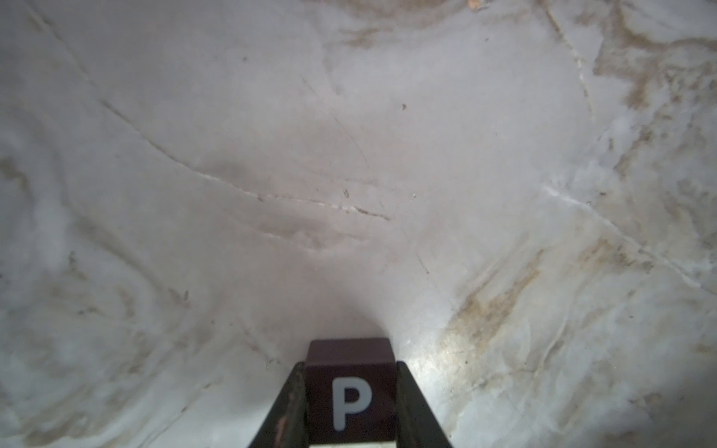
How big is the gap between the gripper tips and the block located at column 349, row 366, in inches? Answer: Straight-line range from the fingertips to the block: 0.7 in.
